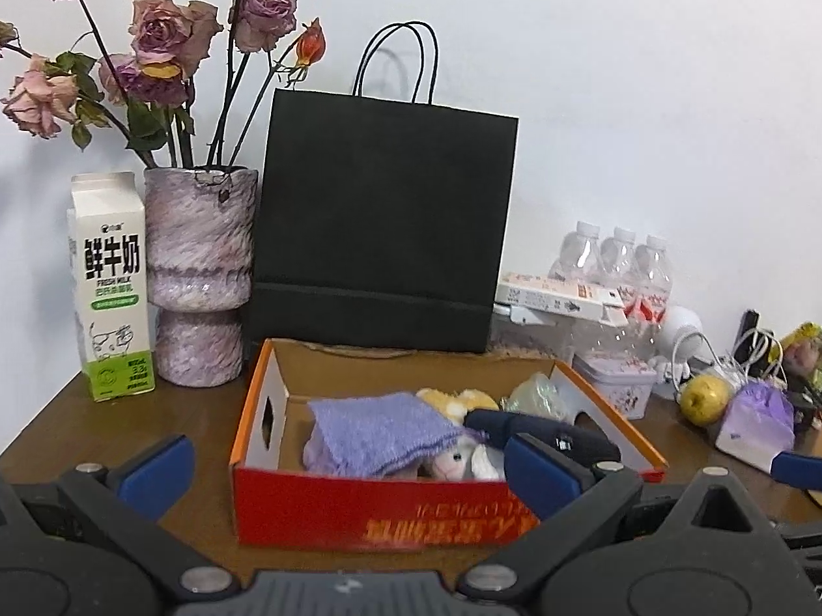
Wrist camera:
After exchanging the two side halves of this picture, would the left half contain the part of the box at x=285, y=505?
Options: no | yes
no
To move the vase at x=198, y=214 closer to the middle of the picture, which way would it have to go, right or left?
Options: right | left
right
